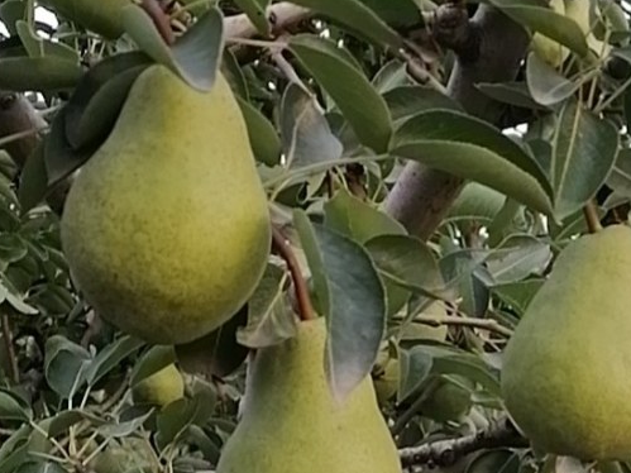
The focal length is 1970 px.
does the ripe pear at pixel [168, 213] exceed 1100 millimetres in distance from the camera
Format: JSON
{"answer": false}
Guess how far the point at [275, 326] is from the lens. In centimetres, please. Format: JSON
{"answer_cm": 72.5}
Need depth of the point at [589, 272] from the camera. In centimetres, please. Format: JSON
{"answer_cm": 80.4}
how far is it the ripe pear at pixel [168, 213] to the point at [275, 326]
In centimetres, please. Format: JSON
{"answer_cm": 8.2}
